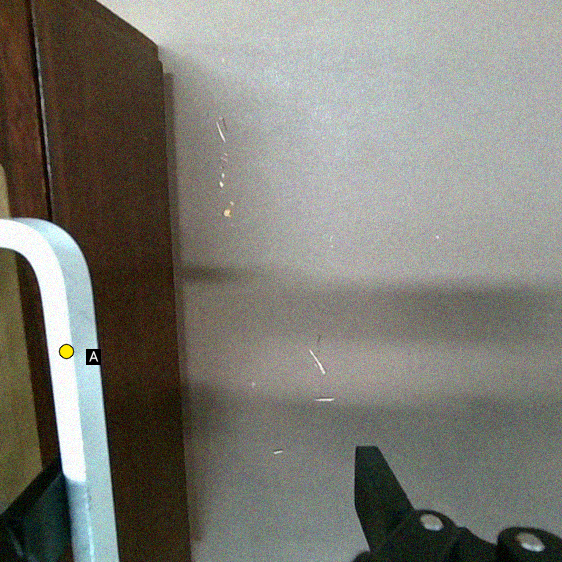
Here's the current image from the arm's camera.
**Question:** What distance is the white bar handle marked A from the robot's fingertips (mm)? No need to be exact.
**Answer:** 74 mm

